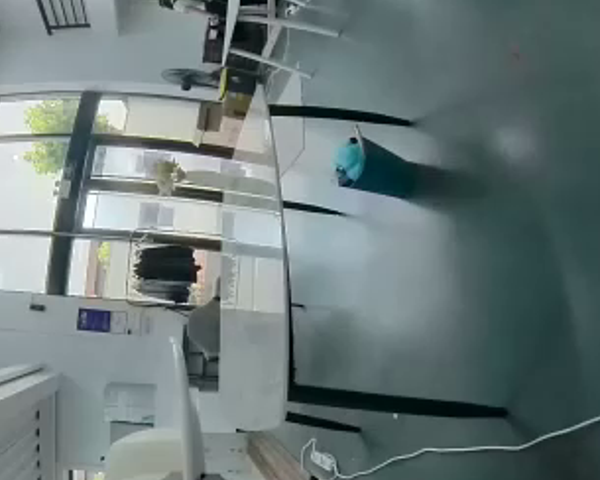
How far into the scene is the point at (343, 303), counting from the camera? Answer in a sentence. It's roughly 1.68 m from the lens.
How far into the scene is the point at (115, 79), counting from the camera? Answer in a sentence. It's roughly 4.03 m from the lens.
How far into the scene is the point at (54, 109), counting from the camera? Answer in a sentence. It's roughly 3.84 m from the lens.
How far into the scene is the point at (87, 252), counting from the camera? Answer in a sentence. It's roughly 3.49 m from the lens.
